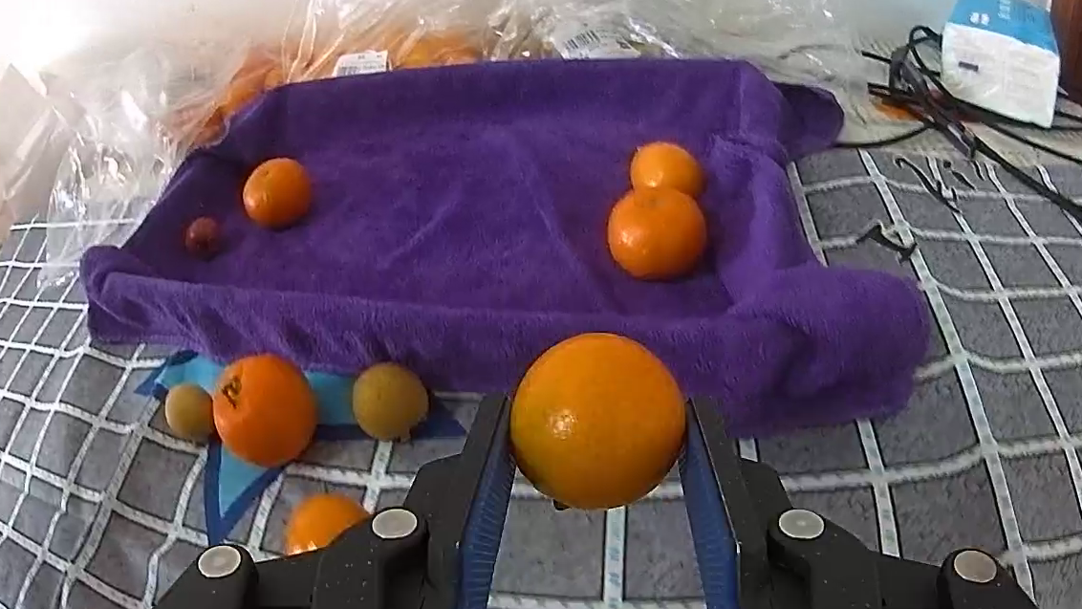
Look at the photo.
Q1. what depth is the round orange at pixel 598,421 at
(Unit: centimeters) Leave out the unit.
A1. 9.7

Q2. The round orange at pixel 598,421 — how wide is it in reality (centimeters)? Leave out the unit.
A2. 3.2

